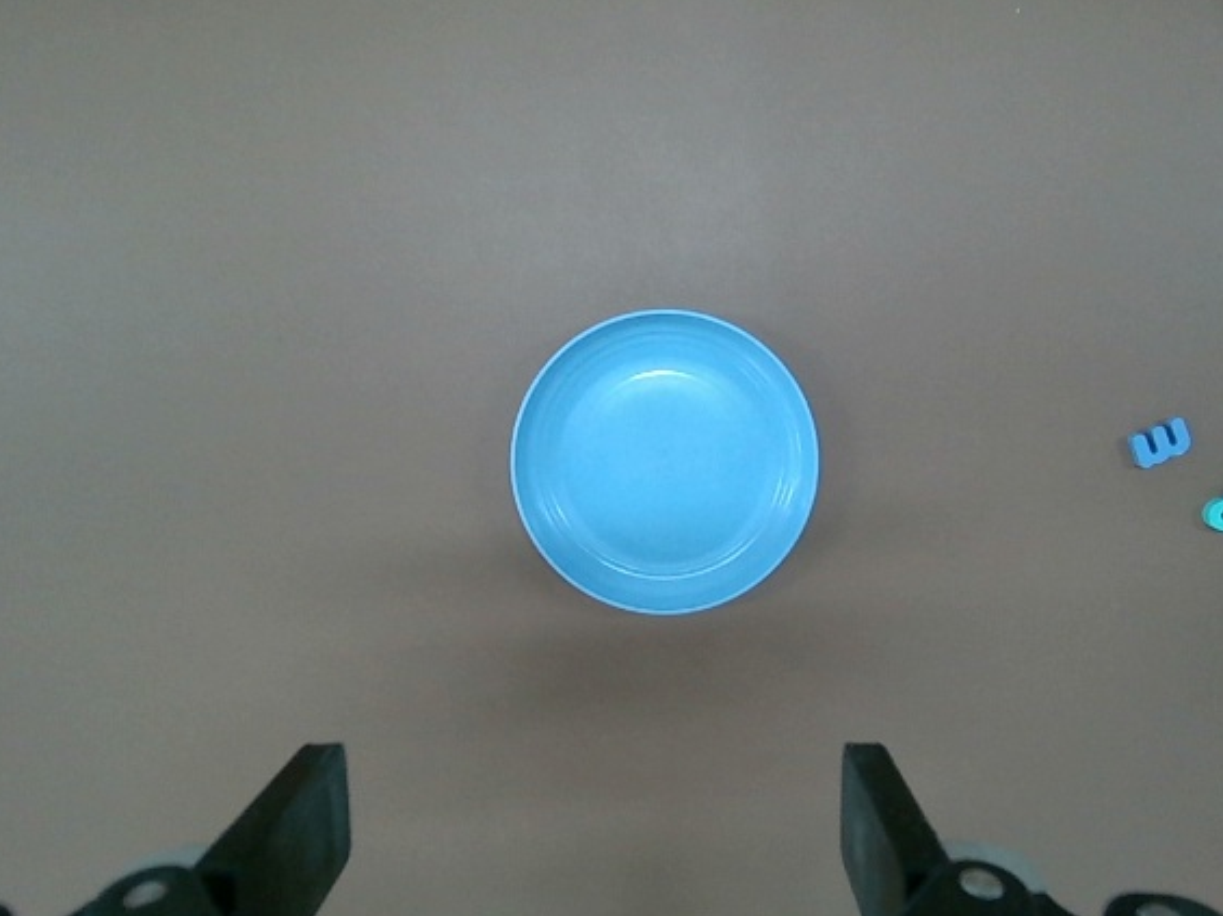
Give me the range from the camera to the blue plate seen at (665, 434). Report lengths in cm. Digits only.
55.4
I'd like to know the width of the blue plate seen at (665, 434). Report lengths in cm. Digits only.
19.5
